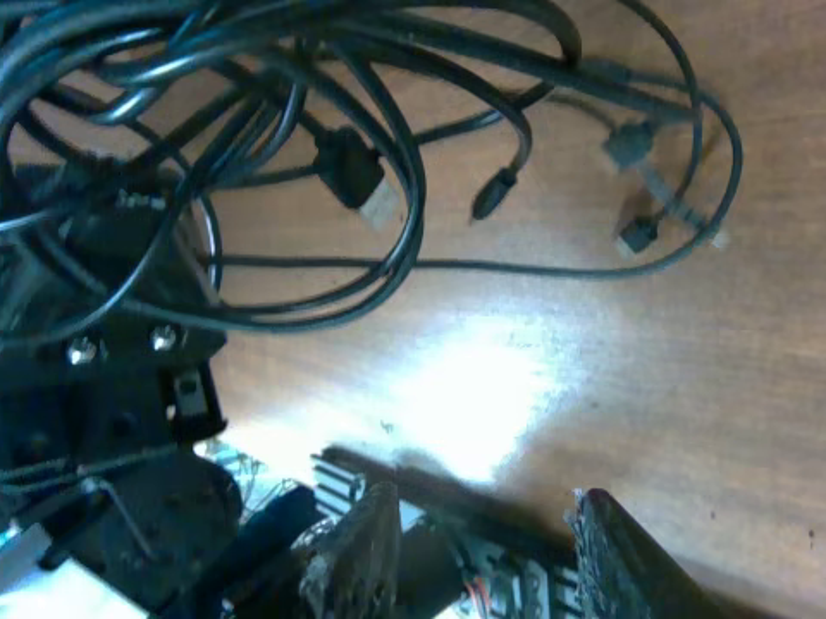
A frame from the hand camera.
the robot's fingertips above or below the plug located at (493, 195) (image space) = below
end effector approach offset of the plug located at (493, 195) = 282 mm
